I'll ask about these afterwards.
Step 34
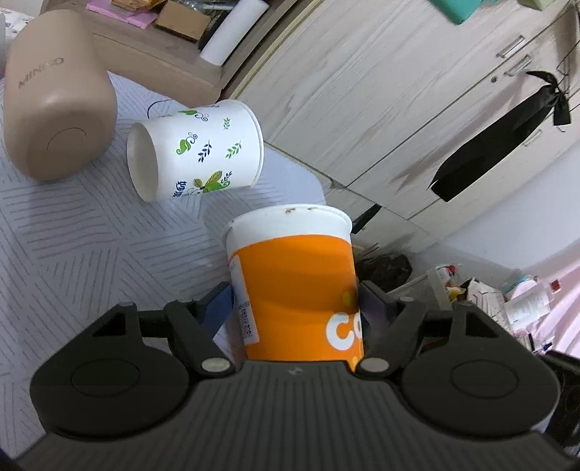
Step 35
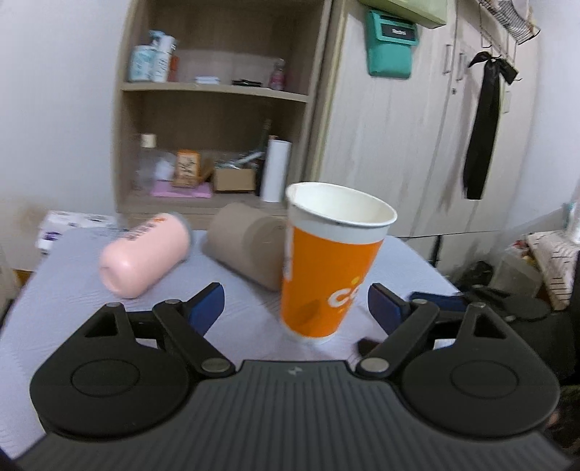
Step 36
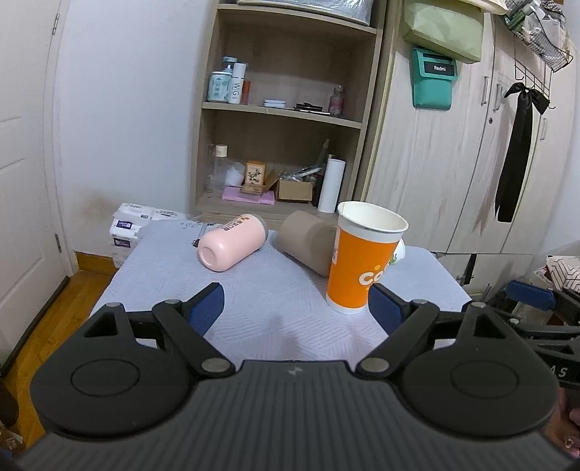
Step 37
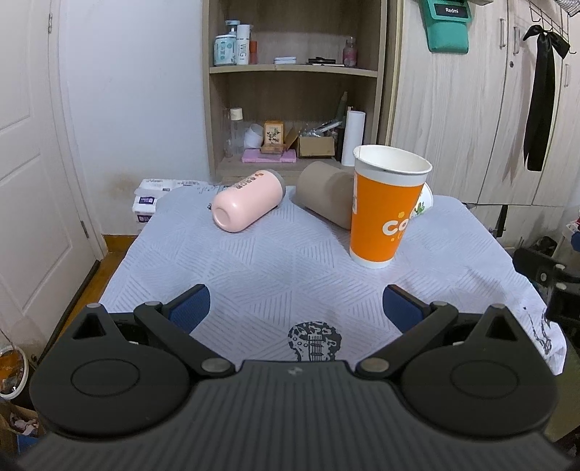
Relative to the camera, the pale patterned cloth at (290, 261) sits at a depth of 0.330 m.
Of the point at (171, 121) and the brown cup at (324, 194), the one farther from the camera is the point at (171, 121).
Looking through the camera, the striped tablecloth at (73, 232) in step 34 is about 0.117 m away.
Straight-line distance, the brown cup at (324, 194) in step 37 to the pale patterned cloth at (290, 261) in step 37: 0.111 m.
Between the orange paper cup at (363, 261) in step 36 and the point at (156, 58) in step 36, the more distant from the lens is the point at (156, 58) in step 36.
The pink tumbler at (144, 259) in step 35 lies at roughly 0.238 m from the camera.
